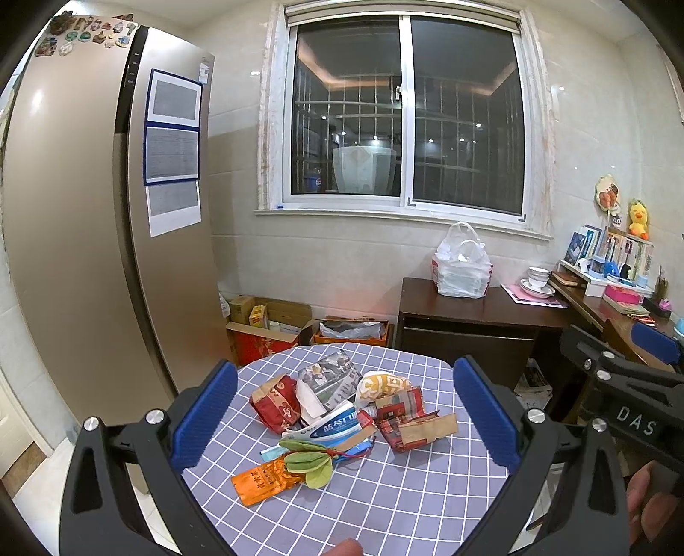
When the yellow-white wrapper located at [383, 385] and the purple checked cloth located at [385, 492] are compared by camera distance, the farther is the yellow-white wrapper.
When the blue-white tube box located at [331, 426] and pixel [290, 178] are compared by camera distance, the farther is pixel [290, 178].
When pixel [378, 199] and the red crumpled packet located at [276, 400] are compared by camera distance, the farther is pixel [378, 199].
